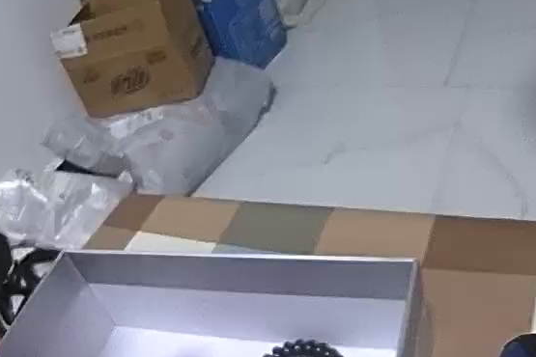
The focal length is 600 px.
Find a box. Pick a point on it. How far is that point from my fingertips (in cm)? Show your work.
Where the fingertips would meet: at (256, 328), depth ≈ 12.9 cm
Box: at (135, 45), depth ≈ 112.7 cm
Ahead = object depth - fingertip depth = 112.7 - 12.9 = 99.8 cm
Right of the fingertips ≈ -22.6 cm
Down from the fingertips ≈ -26.7 cm
Straight-line distance = √(ahead² + right² + down²) = √(99.8² + (-22.6)² + (-26.7)²) = 105.8 cm
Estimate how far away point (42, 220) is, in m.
1.086
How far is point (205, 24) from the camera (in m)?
1.305
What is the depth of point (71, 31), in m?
1.130
